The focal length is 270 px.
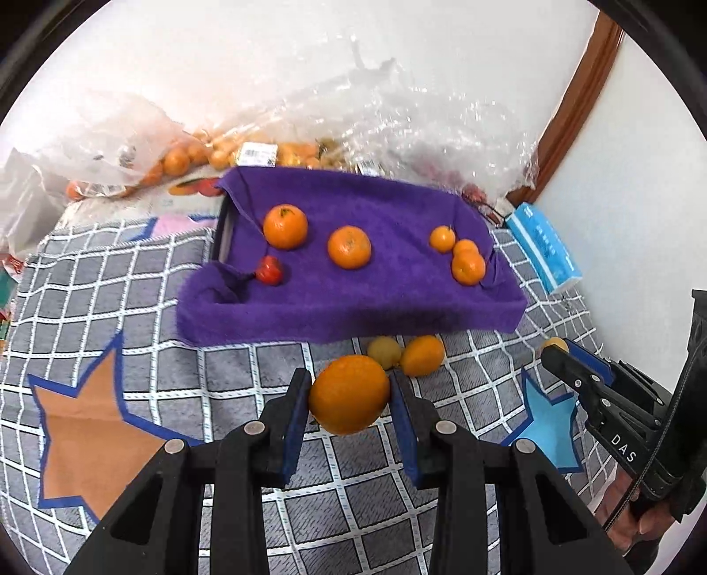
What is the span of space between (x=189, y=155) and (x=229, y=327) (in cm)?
29.9

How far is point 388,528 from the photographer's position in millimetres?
139

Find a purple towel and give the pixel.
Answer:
[376, 301]

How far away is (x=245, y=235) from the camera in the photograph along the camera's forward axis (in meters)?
0.250

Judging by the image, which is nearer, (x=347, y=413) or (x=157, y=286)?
(x=347, y=413)

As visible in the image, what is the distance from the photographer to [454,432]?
7.1cm

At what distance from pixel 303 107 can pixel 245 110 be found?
0.264 feet

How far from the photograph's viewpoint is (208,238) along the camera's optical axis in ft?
0.794

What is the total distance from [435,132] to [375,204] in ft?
0.459

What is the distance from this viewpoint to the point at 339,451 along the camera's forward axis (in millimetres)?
171

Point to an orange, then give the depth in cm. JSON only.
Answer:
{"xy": [349, 394], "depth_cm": 10.1}

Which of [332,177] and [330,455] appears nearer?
[330,455]

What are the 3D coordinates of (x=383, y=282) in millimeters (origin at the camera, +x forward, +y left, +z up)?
(269, -35, 24)

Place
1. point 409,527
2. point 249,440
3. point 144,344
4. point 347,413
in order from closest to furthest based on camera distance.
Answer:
point 249,440, point 347,413, point 409,527, point 144,344

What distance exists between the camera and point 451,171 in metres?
0.353

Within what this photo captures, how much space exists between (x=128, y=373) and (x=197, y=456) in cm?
15.0

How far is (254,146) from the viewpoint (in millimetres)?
306

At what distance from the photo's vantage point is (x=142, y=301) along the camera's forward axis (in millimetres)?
188

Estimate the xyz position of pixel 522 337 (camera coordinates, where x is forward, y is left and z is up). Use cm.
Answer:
(28.4, -21.3, -3.7)
